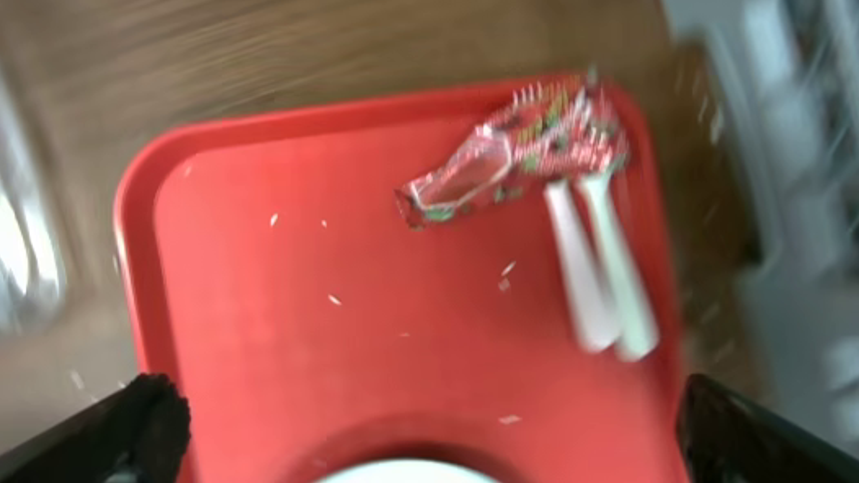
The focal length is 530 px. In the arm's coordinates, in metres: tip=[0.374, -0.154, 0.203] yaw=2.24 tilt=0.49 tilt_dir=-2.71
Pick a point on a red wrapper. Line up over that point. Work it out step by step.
Red wrapper: at (549, 139)
Spot straight below the gripper: (386, 280)
Error right in the image ≈ 0.090 m
Error up in the image ≈ 0.080 m
Image right, in the arm's axes = (cos(yaw), sin(yaw)) = (cos(2.24), sin(2.24)) = (-0.620, 0.784)
Image up, in the arm's axes = (-sin(yaw), cos(yaw)) = (-0.784, -0.620)
Move = error right * image right + error up * image up = 0.090 * (-0.620, 0.784) + 0.080 * (-0.784, -0.620) = (-0.119, 0.021) m
New position = tip + move = (0.374, -0.154) + (-0.119, 0.021) = (0.255, -0.133) m
Length of the move = sqrt((-0.119)^2 + 0.021^2) = 0.121 m
Lined up before the move (within 0.02 m)? 0.121 >= 0.02, so no
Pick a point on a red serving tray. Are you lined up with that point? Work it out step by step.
Red serving tray: at (327, 385)
Spot straight below the gripper: (386, 280)
Error right in the image ≈ -0.034 m
Error up in the image ≈ -0.060 m
Image right, in the arm's axes = (cos(yaw), sin(yaw)) = (cos(2.24), sin(2.24)) = (-0.620, 0.784)
Image up, in the arm's axes = (-sin(yaw), cos(yaw)) = (-0.784, -0.620)
Move = error right * image right + error up * image up = -0.034 * (-0.620, 0.784) + (-0.060) * (-0.784, -0.620) = (0.068, 0.011) m
New position = tip + move = (0.374, -0.154) + (0.068, 0.011) = (0.442, -0.143) m
Length of the move = sqrt(0.068^2 + 0.011^2) = 0.069 m
Lined up (within 0.02 m)? 0.069 >= 0.02, so no
